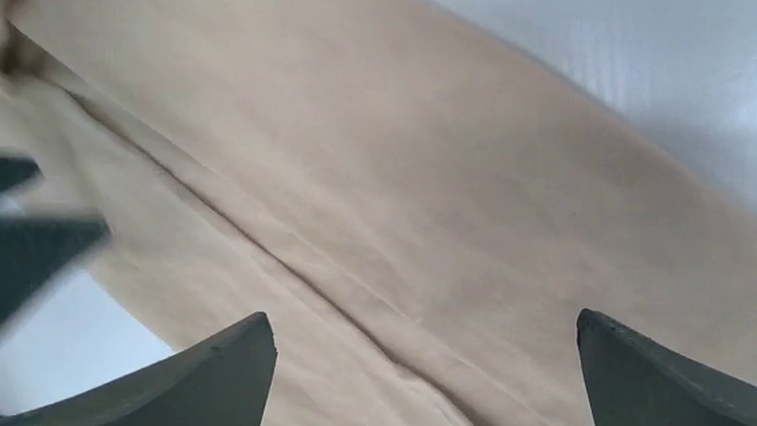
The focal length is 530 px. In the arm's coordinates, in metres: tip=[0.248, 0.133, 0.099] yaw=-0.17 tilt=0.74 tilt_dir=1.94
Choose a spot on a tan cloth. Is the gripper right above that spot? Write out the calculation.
Tan cloth: pixel (303, 147)
Spot straight below the gripper: (512, 255)
Gap right in the picture ≈ -0.104 m
Gap up in the picture ≈ 0.043 m
Picture right, in the arm's axes = (cos(yaw), sin(yaw)) = (cos(-0.17), sin(-0.17)) = (0.986, -0.169)
Picture up, in the arm's axes = (-sin(yaw), cos(yaw)) = (0.169, 0.986)
Move = gap right × picture right + gap up × picture up = -0.104 × (0.986, -0.169) + 0.043 × (0.169, 0.986) = (-0.095, 0.060) m
Target = tip + move = (0.248, 0.133) + (-0.095, 0.060) = (0.153, 0.193) m
Length of the move = √((-0.095)² + 0.060²) = 0.112 m
Lined up (within 0.02 m)? 0.112 ≥ 0.02, so no
